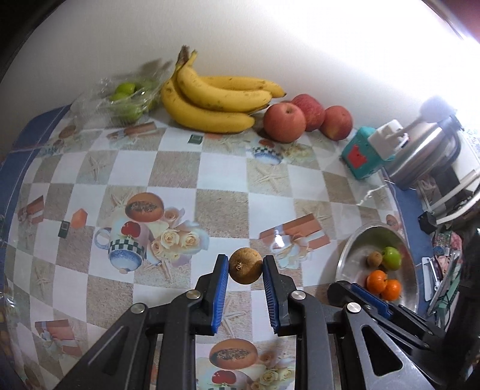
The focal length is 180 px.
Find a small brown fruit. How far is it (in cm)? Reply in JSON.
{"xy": [245, 260], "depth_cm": 12.0}
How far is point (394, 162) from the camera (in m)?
0.350
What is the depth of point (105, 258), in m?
0.171
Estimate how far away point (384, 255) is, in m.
0.235
